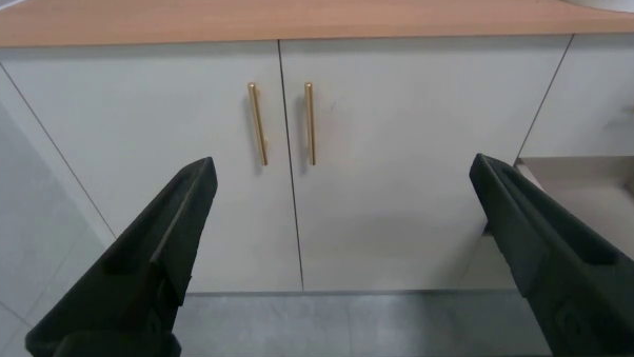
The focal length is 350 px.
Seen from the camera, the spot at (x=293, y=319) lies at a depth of 33 inches.
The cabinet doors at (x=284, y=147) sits 19 inches from the camera.
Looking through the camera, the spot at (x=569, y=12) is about 15 inches away.
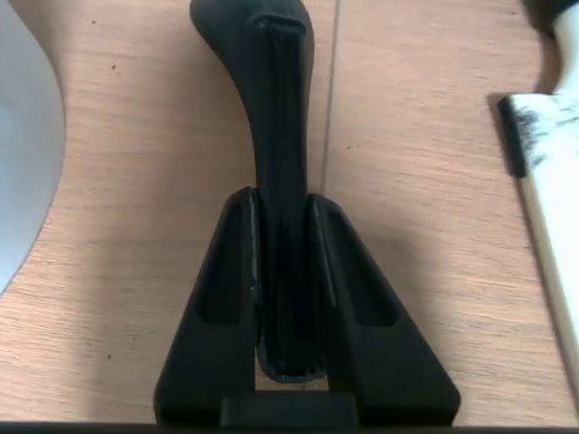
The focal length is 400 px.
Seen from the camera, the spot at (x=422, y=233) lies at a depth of 5 inches.
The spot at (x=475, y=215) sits 6 inches from the camera.
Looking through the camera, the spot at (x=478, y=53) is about 7 inches away.
